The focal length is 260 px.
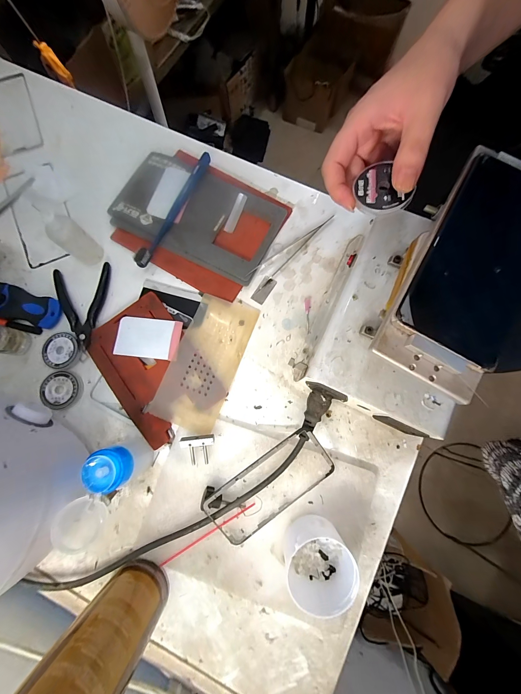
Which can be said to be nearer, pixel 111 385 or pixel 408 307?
pixel 408 307

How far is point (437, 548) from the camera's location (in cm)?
99.8

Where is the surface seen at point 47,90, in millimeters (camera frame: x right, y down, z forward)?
(-335, -404, 410)

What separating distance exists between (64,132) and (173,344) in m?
0.376

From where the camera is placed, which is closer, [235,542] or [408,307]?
[408,307]

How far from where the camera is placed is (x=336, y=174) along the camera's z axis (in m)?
0.225

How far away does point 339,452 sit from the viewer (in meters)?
0.313

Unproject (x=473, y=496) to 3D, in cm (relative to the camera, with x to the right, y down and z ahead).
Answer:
(77.2, 54.2, 94.3)

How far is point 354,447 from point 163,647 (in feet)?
0.961

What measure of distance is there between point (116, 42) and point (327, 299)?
781 mm

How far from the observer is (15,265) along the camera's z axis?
0.358 m

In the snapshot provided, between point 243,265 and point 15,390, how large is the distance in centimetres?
32.2

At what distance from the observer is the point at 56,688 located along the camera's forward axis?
16.0cm

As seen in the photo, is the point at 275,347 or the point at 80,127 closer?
the point at 275,347

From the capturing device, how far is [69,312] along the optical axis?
0.339m

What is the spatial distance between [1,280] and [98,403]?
219 millimetres

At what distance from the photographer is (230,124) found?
4.039ft

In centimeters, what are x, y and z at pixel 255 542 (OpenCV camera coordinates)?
(-0.5, 21.4, 28.6)

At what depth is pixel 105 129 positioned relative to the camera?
0.399m

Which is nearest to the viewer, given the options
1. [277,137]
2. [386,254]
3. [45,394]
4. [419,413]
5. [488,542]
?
[419,413]

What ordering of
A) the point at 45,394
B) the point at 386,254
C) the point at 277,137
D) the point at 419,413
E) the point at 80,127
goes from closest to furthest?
the point at 419,413 → the point at 386,254 → the point at 45,394 → the point at 80,127 → the point at 277,137

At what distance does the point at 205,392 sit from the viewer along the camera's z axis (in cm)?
31.8

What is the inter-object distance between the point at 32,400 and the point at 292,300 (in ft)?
1.130
